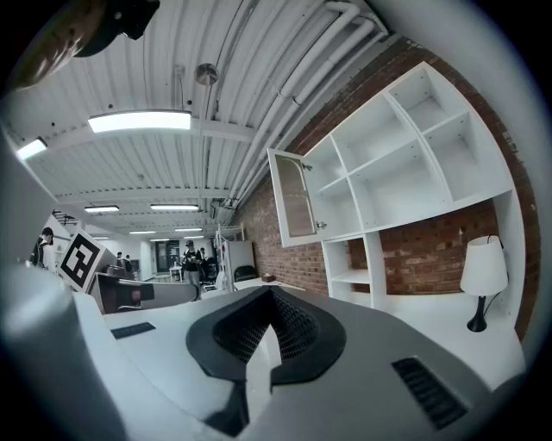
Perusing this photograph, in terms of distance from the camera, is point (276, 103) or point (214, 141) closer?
point (276, 103)

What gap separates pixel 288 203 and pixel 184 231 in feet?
15.346

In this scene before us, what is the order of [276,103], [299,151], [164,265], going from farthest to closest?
[164,265]
[299,151]
[276,103]

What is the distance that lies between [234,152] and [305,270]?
2.118 metres

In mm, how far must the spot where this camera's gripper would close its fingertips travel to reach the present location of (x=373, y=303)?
729

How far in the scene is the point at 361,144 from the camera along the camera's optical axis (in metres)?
0.720

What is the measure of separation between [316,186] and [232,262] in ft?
6.950

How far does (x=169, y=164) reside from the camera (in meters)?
1.882

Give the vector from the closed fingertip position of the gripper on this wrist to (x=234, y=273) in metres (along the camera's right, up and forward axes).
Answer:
(-0.787, -0.935, 2.205)

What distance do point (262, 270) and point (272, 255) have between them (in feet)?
1.805

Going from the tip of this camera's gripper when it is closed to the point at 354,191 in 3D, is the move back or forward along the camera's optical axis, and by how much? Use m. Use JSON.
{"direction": "forward", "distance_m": 0.508}

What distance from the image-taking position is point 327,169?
1001mm

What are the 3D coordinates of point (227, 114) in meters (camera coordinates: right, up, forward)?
(-0.615, 1.350, 1.314)

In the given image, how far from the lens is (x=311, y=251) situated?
1310mm

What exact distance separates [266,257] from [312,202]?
5.352ft

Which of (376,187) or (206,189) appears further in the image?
(206,189)

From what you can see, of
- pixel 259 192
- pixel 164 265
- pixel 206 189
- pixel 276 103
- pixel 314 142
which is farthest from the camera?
pixel 164 265

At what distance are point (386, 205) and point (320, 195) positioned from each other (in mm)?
441

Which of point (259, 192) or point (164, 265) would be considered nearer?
point (259, 192)

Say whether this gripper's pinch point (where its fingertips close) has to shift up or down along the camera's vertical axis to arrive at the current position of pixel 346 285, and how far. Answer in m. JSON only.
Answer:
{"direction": "down", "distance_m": 0.407}

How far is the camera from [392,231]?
0.659 m

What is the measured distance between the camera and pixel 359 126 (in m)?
0.616

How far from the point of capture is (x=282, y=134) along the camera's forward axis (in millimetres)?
1494

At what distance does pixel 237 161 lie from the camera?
2270 mm

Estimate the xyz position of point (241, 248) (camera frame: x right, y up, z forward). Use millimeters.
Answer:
(-682, -541, 2528)

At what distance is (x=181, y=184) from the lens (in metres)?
2.574

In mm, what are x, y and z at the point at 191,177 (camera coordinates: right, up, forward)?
(-1829, 963, 2432)
